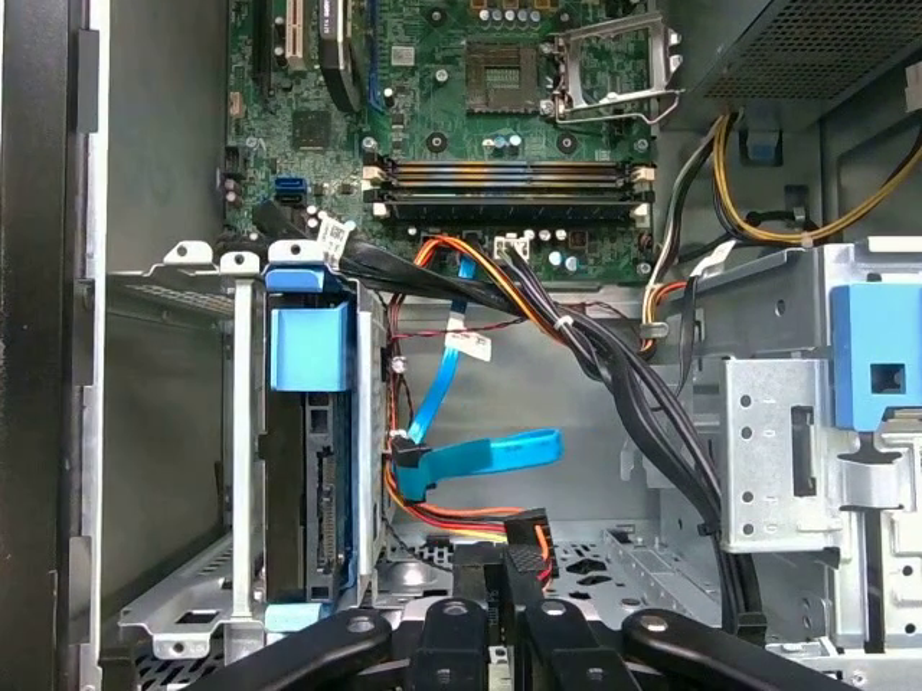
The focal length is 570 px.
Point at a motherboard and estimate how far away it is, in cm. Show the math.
Position in the image: (401, 118)
Edge pixels: (228, 142), (653, 142)
Span in pixels = 653 - 228 = 425 px
True span ≈ 24.2 cm
Depth = focal length * true span / span in pixels = 570 * 24.2 / 425 = 32.5 cm
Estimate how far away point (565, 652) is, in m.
0.10
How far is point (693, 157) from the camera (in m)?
0.32
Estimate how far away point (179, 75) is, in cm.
25.8
